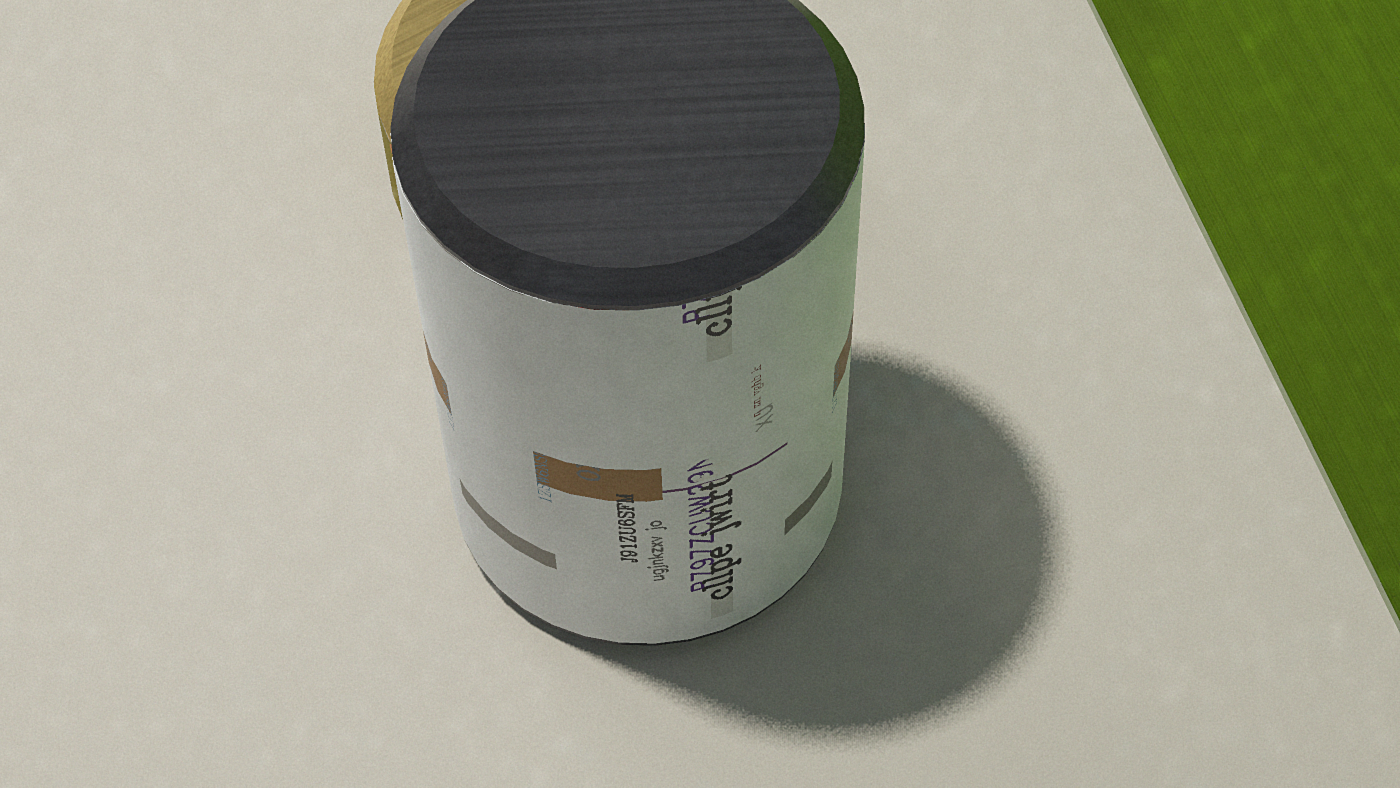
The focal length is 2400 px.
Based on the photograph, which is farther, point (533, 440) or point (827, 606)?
point (827, 606)

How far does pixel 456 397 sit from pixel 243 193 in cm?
12.7

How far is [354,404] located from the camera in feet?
1.55

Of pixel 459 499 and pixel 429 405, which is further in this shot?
pixel 429 405

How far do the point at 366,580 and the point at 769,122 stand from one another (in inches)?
5.27

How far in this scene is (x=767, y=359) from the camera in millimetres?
376

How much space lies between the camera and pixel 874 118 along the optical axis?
1.690 feet

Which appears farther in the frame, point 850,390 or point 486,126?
point 850,390

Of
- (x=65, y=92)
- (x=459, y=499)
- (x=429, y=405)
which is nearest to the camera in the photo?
(x=459, y=499)

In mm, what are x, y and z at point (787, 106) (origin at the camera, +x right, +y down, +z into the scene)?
(13, -44, 370)

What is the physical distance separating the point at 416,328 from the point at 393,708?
86mm

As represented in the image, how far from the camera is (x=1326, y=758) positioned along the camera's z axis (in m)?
0.43

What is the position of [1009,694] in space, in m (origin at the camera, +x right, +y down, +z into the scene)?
(0.056, 0.054, 0.435)

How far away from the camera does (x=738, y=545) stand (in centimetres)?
41.6

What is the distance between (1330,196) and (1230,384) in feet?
2.69

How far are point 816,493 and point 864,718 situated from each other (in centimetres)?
4.2

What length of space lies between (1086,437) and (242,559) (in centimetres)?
16.4

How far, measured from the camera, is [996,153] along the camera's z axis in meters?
0.51

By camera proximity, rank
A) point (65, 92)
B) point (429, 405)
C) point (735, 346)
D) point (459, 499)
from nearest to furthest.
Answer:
1. point (735, 346)
2. point (459, 499)
3. point (429, 405)
4. point (65, 92)

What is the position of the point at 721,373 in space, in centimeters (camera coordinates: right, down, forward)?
(0.3, -0.3, 37.2)

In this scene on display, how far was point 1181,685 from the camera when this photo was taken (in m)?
0.43

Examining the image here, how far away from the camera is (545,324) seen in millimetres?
360

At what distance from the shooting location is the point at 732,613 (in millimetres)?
435
